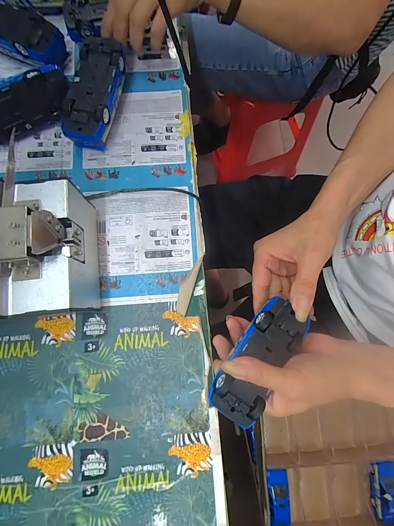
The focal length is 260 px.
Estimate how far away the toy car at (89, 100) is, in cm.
32.4
